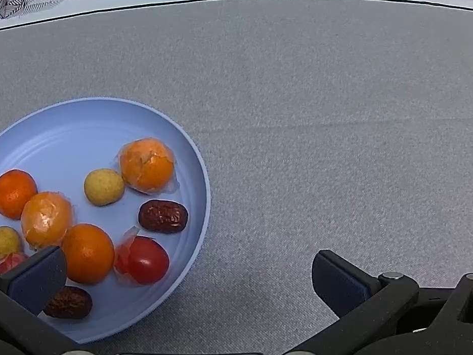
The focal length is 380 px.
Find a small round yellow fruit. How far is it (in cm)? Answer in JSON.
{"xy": [104, 187], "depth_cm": 25.8}
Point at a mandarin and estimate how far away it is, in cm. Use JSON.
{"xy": [146, 159], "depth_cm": 25.3}
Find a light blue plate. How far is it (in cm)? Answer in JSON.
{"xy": [62, 141], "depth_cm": 30.8}
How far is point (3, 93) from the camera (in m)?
0.37
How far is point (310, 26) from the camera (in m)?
0.39
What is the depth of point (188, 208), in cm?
25.6
